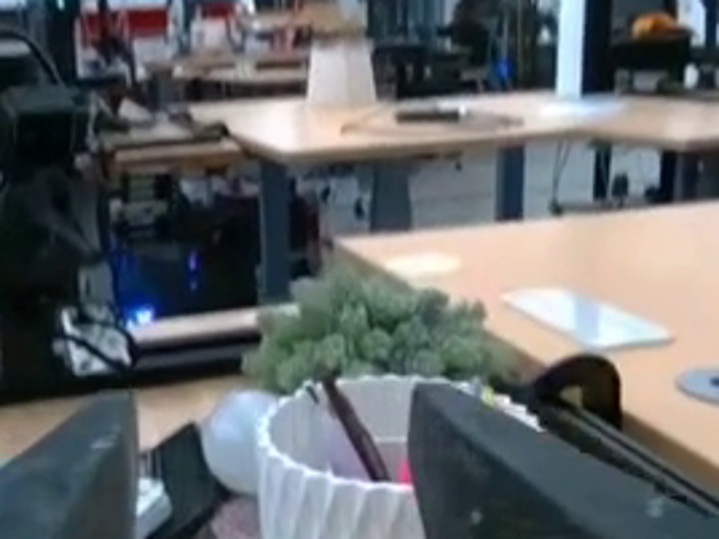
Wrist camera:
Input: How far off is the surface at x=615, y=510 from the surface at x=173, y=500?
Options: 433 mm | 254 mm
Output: 433 mm
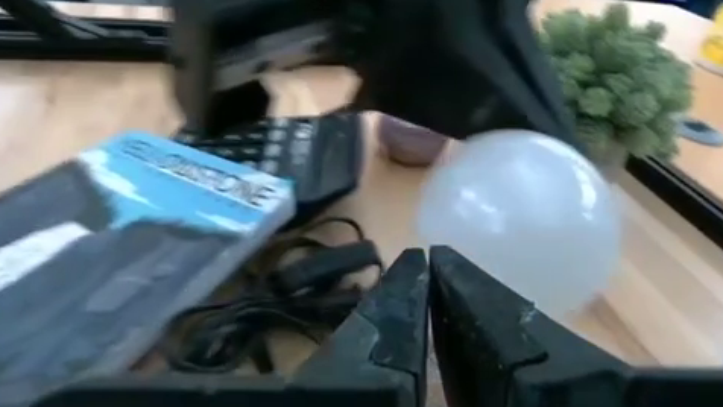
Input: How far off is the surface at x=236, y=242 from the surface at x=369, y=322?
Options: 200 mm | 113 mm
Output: 200 mm
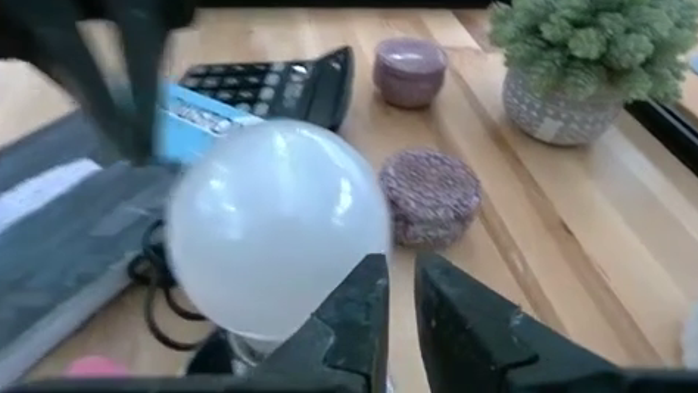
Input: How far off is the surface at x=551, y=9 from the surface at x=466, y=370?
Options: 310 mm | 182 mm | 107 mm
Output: 310 mm
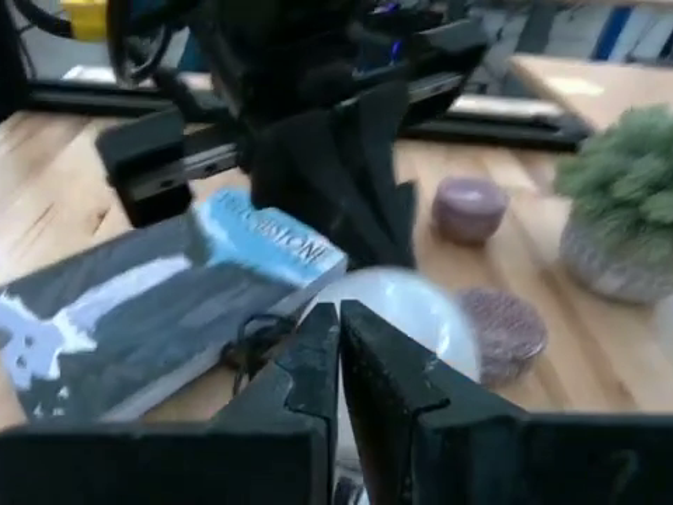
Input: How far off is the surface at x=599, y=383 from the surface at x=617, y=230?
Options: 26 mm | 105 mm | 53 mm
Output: 105 mm
